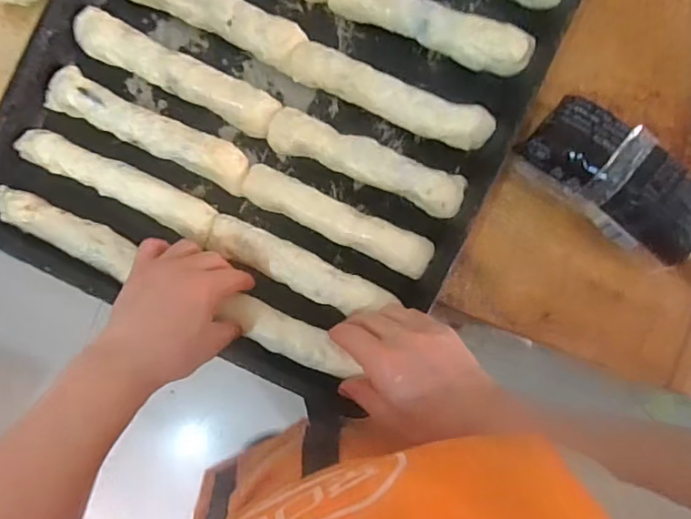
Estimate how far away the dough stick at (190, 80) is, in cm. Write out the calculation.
Edges: (73, 21), (270, 121)
Real span ≈ 19.4 cm
Apparent span = √((270 − 73)² + (121 − 21)²) = 221 px
Focal length ≈ 540 px
Depth = focal length × real span ÷ apparent span = 540 × 19.4 ÷ 221 = 47.4 cm
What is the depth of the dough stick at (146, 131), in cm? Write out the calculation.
Edges: (49, 81), (246, 173)
Real span ≈ 19.1 cm
Apparent span = √((246 − 49)² + (173 − 81)²) = 217 px
Depth = focal length × real span ÷ apparent span = 540 × 19.1 ÷ 217 = 47.5 cm
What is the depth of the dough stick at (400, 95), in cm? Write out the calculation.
Edges: (288, 58), (491, 136)
Real span ≈ 19.2 cm
Apparent span = √((491 − 288)² + (136 − 58)²) = 217 px
Depth = focal length × real span ÷ apparent span = 540 × 19.2 ÷ 217 = 47.8 cm
